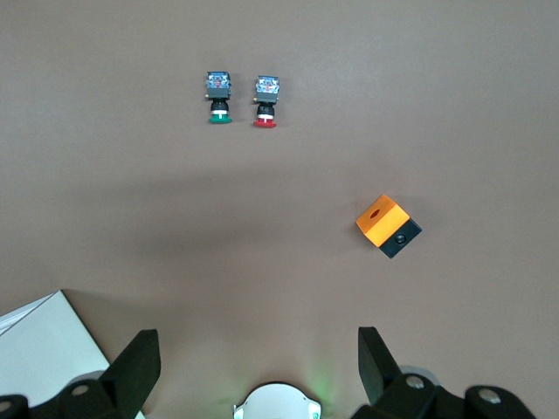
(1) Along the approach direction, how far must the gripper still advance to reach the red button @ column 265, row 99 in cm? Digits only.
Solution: 40
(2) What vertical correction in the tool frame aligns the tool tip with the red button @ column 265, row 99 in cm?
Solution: 19 up
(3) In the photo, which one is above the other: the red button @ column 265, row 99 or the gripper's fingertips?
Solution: the red button @ column 265, row 99
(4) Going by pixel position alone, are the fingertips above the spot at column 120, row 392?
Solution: yes
